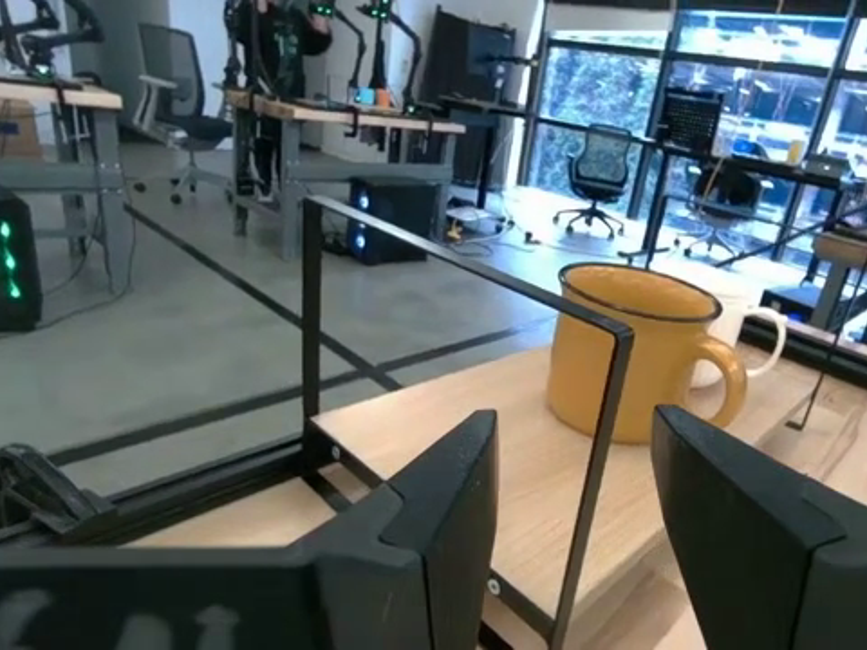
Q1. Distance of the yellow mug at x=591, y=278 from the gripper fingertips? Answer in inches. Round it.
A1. The yellow mug at x=591, y=278 is 12 in away.

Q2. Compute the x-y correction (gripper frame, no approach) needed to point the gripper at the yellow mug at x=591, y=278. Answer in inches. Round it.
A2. It's 2 in right and 2 in down in the gripper's frame.

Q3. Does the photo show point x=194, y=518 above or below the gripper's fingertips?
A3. Point x=194, y=518 appears below the gripper's fingertips in the photo.

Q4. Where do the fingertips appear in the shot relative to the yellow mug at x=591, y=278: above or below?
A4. In the shot, the fingertips are below the yellow mug at x=591, y=278.

